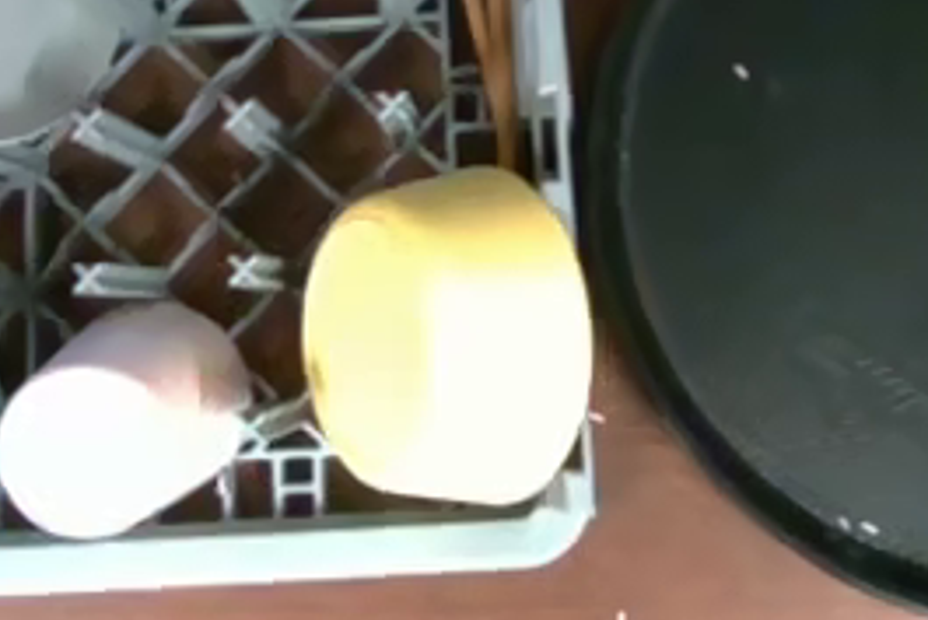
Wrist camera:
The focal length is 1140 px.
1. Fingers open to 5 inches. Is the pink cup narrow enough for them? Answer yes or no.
Yes.
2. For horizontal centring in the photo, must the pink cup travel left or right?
Right.
